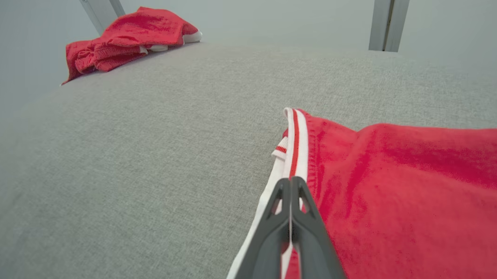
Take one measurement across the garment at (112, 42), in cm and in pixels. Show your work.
True size ≈ 22.4 cm
Endpoints: (66, 58), (183, 19)
Apparent size = √((183 - 66)² + (58 - 19)²) = 123 px
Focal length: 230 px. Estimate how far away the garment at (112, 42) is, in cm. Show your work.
Distance from the camera = focal length · true size / apparent size = 230 · 22.4 / 123 = 41.9 cm
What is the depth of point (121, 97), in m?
0.306
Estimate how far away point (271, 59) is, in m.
0.340
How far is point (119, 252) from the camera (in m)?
0.159
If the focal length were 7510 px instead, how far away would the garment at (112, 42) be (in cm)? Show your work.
Distance from the camera = focal length · true size / apparent size = 7510 · 22.4 / 123 = 1367.7 cm
